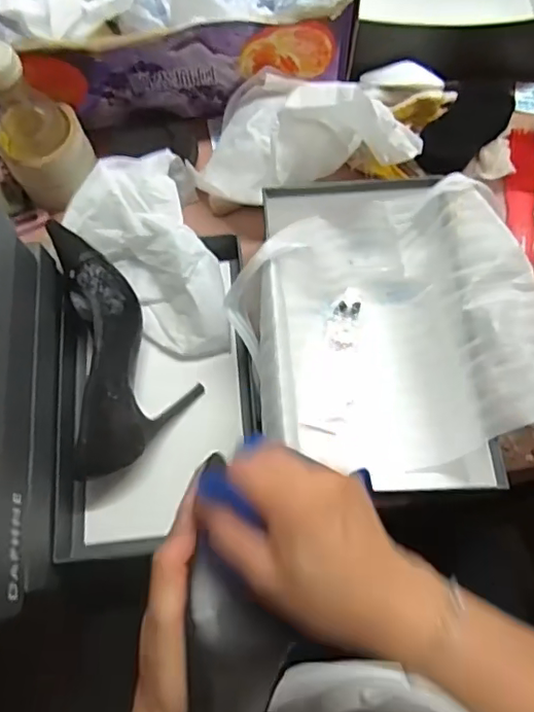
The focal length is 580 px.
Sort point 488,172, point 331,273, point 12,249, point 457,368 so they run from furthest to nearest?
point 488,172, point 331,273, point 457,368, point 12,249

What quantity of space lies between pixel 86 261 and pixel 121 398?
133 mm

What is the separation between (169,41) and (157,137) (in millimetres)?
102

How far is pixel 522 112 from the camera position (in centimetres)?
65.8

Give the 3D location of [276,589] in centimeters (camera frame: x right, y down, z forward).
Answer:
(0.5, 12.2, 30.9)

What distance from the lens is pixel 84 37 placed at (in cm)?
57.3

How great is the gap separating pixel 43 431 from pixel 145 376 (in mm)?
112

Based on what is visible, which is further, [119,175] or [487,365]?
[119,175]

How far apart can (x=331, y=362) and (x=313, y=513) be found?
28.3 cm

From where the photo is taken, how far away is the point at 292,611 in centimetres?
31.1

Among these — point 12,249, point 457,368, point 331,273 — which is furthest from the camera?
point 331,273

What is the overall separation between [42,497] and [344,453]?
0.871 ft

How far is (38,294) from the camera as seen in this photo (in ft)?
1.719

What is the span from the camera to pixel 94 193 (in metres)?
0.572

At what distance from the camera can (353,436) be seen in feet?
1.787

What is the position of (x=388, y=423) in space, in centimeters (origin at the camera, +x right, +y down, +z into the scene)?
(11.4, 6.3, 54.0)

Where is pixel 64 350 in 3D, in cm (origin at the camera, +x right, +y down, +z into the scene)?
(-19.9, -0.6, 56.9)

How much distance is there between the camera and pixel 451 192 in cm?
53.6

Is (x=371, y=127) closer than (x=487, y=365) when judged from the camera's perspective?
No

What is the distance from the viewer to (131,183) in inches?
22.56

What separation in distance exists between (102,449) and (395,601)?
0.297 meters

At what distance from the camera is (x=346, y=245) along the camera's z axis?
0.607 metres

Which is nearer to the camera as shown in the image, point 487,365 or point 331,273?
point 487,365
